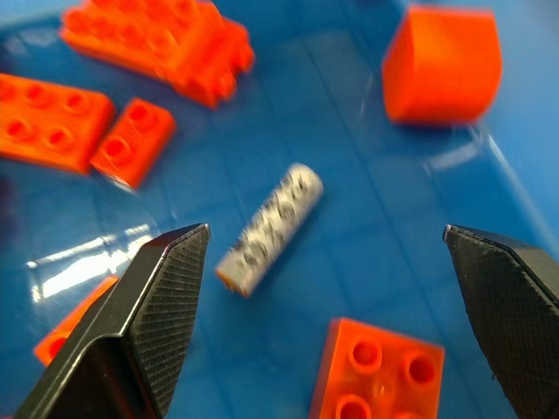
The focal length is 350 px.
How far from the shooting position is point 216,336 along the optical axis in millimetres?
113

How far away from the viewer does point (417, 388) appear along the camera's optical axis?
9.9cm

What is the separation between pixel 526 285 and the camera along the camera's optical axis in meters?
0.066

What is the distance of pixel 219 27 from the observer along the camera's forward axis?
0.449 feet

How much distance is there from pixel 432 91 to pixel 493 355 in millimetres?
91

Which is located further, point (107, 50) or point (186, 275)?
point (107, 50)

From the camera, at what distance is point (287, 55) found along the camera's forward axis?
158 mm

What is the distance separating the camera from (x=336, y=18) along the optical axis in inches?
6.53

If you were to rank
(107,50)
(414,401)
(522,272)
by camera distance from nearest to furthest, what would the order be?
(522,272), (414,401), (107,50)

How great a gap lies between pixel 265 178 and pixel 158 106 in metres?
0.056

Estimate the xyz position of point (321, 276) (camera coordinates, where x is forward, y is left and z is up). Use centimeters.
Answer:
(12.3, -1.7, -2.4)

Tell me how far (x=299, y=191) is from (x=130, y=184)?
6.3cm

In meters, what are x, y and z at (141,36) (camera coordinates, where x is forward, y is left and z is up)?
(0.135, 0.052, 0.068)

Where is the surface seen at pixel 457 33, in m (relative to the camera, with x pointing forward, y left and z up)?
(0.122, -0.065, 0.063)

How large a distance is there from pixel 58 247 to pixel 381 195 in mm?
122

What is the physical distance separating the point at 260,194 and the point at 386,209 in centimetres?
4.9

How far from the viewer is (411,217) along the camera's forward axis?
0.435ft

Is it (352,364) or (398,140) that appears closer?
(352,364)

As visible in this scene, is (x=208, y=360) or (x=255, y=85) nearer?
(x=208, y=360)

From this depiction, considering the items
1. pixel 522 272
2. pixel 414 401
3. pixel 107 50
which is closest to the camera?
pixel 522 272

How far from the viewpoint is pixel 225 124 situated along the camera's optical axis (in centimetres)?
14.3

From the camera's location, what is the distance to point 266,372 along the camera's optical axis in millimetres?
112

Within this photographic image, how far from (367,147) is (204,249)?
8.2cm
